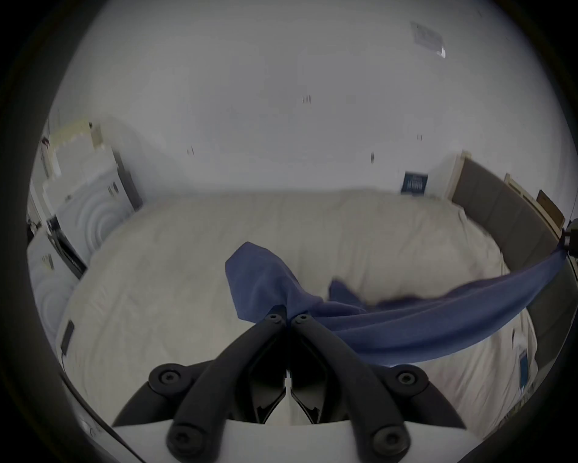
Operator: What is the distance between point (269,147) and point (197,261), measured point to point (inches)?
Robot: 24.1 in.
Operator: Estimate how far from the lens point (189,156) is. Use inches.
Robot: 31.7 in.
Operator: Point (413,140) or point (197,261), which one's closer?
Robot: Point (197,261).
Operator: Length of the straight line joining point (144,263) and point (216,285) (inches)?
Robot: 13.2 in.
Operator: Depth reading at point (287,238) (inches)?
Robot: 22.0 in.
